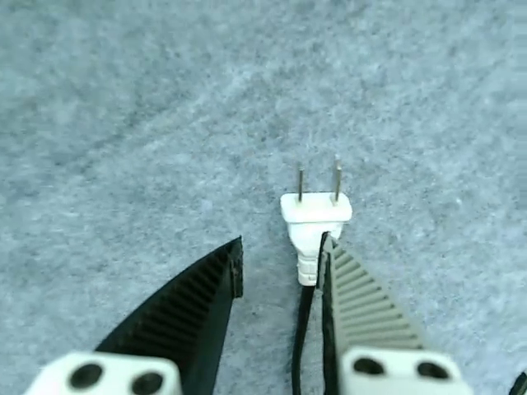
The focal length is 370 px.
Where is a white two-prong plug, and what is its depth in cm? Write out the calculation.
Location: (311, 214)
Edges: (288, 231), (351, 215)
Apparent size = sqrt((351 - 288)**2 + (231 - 215)**2) = 65 px
Physical size ~ 2.2 cm
Depth = focal length * physical size / apparent size = 370 * 2.2 / 65 = 12.5 cm
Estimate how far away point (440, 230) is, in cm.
15.0
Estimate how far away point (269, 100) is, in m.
0.12
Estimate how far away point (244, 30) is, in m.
0.10
